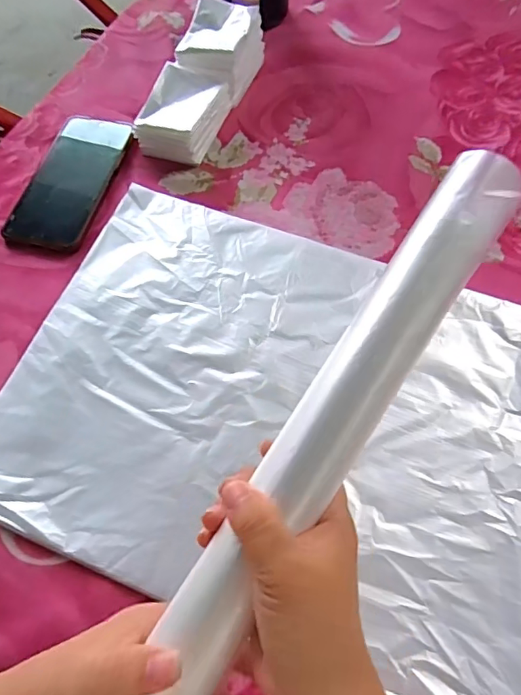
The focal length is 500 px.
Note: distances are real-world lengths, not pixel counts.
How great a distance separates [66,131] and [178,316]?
0.25 metres

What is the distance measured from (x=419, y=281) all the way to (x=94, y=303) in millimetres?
273

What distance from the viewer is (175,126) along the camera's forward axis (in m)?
0.47

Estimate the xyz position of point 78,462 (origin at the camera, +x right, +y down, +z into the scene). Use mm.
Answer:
(-134, 84, 367)

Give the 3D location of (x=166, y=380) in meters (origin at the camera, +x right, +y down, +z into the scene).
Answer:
(-0.073, 0.026, 0.391)

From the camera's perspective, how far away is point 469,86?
526 millimetres

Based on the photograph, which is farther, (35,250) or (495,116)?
(495,116)

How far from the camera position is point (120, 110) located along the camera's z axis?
1.774 feet

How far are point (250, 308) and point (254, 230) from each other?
3.09 inches

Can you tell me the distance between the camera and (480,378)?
38.7 cm

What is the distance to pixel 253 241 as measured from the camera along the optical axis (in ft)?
1.45

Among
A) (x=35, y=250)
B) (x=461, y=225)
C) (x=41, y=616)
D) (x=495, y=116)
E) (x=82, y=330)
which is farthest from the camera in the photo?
(x=495, y=116)

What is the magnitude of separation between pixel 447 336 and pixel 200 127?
29.5cm

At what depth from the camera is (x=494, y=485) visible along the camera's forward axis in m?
0.35

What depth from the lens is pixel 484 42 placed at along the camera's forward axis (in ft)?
1.83

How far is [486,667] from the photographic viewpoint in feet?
1.00

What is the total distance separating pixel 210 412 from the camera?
1.245 feet

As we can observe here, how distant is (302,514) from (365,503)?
0.390ft

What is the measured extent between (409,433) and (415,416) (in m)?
0.01

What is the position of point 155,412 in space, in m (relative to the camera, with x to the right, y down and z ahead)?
(-0.080, 0.049, 0.381)

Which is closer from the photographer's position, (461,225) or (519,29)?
(461,225)

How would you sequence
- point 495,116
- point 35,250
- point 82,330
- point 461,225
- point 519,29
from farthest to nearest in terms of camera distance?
point 519,29, point 495,116, point 35,250, point 82,330, point 461,225

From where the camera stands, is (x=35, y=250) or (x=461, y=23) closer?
(x=35, y=250)
